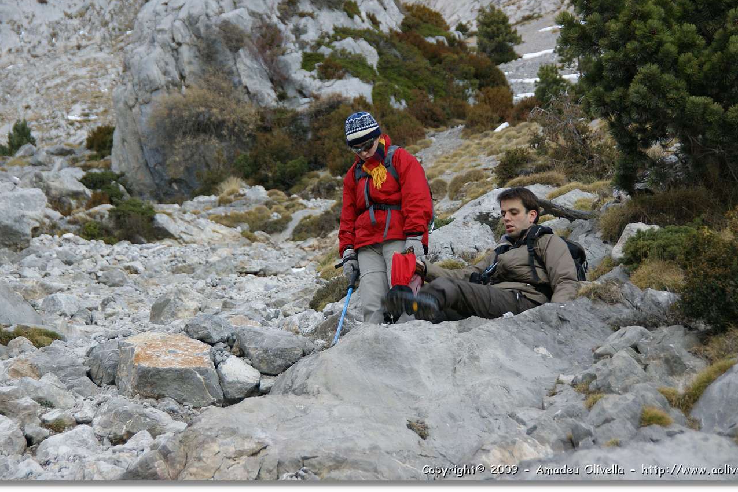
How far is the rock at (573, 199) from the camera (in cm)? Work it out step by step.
Edge pixels: (552, 202), (595, 194)
Actual size ≈ 27.5 cm
Size in the image = √((595 − 552)² + (202 − 194)²) = 44 px
Focal length ≈ 3230 px
Distance = focal length × actual size ÷ size in the image = 3230 × 27.5 ÷ 44 = 2018.8 cm
